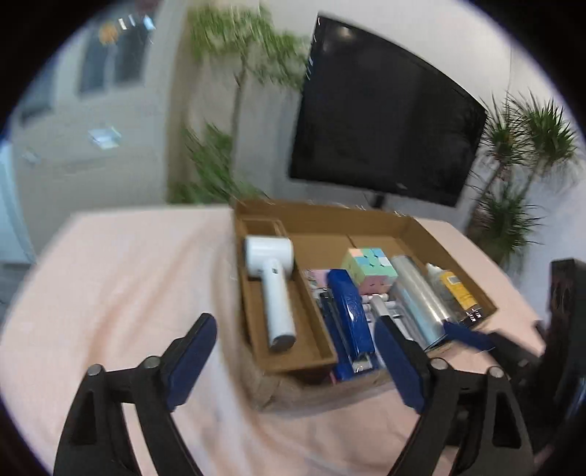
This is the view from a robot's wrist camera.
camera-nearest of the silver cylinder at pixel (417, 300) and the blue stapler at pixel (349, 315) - The blue stapler.
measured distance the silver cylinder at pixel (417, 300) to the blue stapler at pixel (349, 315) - 5.1 inches.
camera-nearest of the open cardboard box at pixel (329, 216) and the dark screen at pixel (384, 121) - The open cardboard box.
